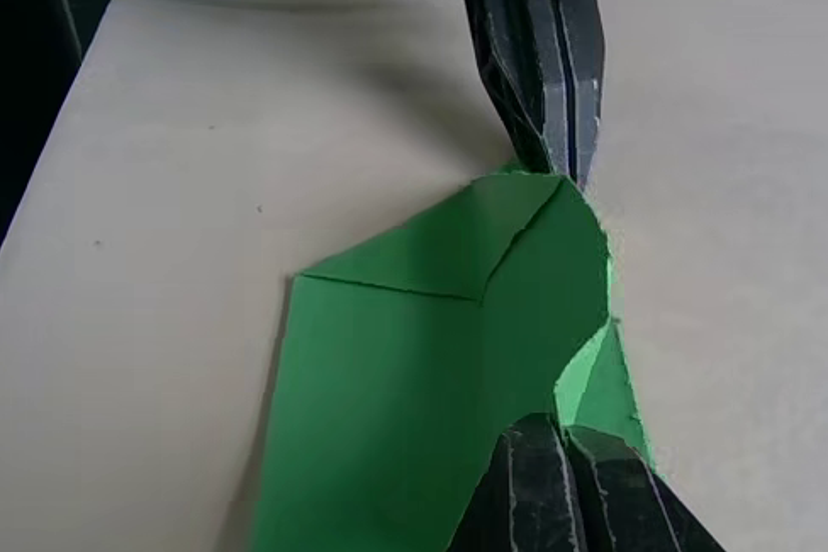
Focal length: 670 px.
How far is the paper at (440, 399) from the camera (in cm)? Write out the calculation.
Physical size ≈ 7.5 cm
Edges: (277, 378), (640, 426)
Apparent size = √((640 − 277)² + (426 − 378)²) = 366 px
Distance from the camera = focal length × physical size ÷ apparent size = 670 × 7.5 ÷ 366 = 13.7 cm
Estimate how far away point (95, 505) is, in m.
0.111
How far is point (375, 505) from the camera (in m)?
0.121
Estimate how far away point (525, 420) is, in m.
0.093
